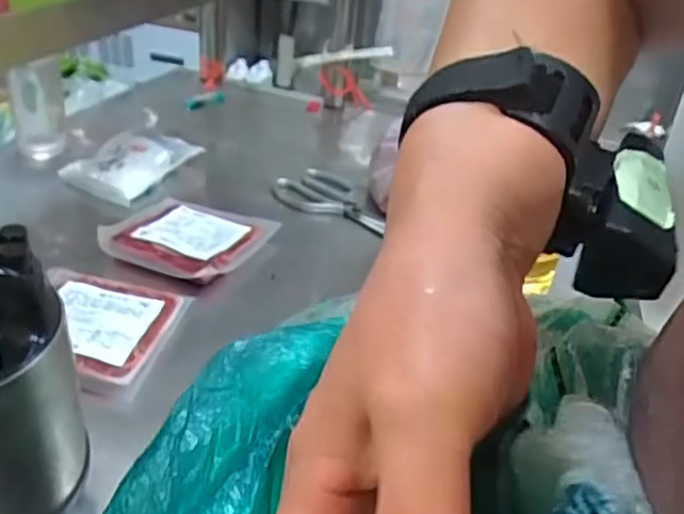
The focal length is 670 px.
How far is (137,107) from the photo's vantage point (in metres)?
1.330

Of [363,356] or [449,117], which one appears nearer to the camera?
[363,356]

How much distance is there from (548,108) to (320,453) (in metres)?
0.134

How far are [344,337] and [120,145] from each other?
79.6 centimetres

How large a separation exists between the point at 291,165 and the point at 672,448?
3.355 ft

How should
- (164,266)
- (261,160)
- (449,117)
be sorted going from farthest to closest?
(261,160) → (164,266) → (449,117)

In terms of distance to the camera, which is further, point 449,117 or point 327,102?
point 327,102

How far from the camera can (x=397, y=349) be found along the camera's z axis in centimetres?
15.9

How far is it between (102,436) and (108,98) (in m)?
0.929

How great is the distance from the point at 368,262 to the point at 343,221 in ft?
0.263

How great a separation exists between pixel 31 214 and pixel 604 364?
86.7 centimetres

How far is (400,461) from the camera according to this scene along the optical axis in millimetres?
150

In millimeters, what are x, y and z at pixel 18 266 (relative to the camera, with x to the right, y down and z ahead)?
(-173, 5, 360)

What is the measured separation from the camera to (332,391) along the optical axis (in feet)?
0.580

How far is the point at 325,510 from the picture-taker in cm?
17.7

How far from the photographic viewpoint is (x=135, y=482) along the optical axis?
229 millimetres

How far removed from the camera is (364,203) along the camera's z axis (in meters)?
0.922

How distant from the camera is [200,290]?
0.709 meters

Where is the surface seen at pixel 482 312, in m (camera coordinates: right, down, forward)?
(0.035, 0.014, 0.167)

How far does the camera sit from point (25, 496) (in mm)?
412

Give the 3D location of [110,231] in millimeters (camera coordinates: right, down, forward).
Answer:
(-267, -29, 776)

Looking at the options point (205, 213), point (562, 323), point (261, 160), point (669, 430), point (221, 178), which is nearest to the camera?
point (669, 430)

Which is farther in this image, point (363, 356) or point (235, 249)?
point (235, 249)
